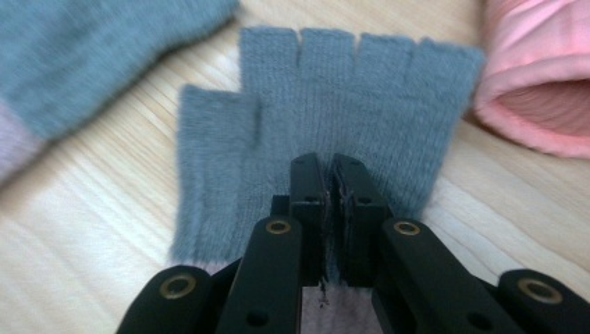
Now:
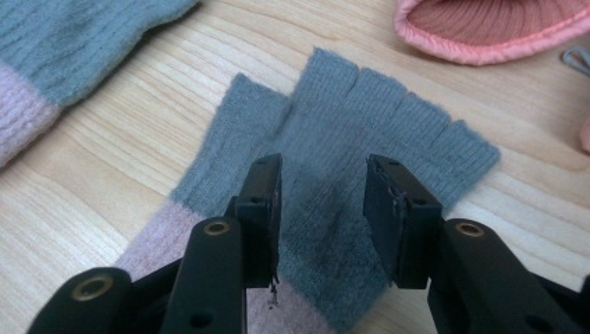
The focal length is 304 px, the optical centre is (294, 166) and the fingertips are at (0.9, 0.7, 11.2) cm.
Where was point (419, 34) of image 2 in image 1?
[502, 115]
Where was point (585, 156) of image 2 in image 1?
out of view
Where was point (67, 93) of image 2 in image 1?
[56, 124]
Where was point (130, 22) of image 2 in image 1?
[142, 38]
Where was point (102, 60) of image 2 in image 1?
[104, 85]
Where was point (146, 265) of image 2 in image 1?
out of view
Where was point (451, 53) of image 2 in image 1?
[533, 140]
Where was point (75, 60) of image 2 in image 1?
[70, 81]
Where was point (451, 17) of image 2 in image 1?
[547, 103]
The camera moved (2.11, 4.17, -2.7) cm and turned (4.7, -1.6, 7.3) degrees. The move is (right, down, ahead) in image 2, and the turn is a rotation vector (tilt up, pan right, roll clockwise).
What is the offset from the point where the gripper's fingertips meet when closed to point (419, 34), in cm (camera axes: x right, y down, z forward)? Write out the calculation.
In image 1: (502, 115)
Lens distortion: small
With the camera's turn undone = (502, 115) rotated by (-4.7, 1.6, -7.3) degrees = (505, 113)
Disparity in x = 505 − 419 = 86 px
Pixels from centre = 505 − 294 = 211 px
Depth = (focal length × move right − pixels from centre × move ahead) / disparity = (304 × 2.11 − 211 × (-2.7)) / 86 = (641.44 − (-569.7)) / 86 = 1211.14 / 86 = 14.1 cm
Right of the camera = (x − centre x) × depth / focal length = (419 − 294) × 14.1 / 304 = 5.8 cm
Down from the camera = (y − centre y) × depth / focal length = (34 − 166) × 14.1 / 304 = -6.1 cm
Offset = (right, down, depth) − fingertips = (5.8, -6.1, 14.1) − (0.9, 0.7, 11.2) = (4.9, -6.8, 2.9) cm
Would closing now pinch that exact spot? no
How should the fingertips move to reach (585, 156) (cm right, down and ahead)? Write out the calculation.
In image 1: out of view, so can't triangulate
Depth ≈ 13.2 cm
Right of the camera ≈ 12.8 cm
Down from the camera ≈ -0.4 cm
Offset = (right, down, depth) − fingertips = (12.8, -0.4, 13.2) − (0.9, 0.7, 11.2) = (11.9, -1.1, 2.0) cm
Would closing now pinch that exact spot? no
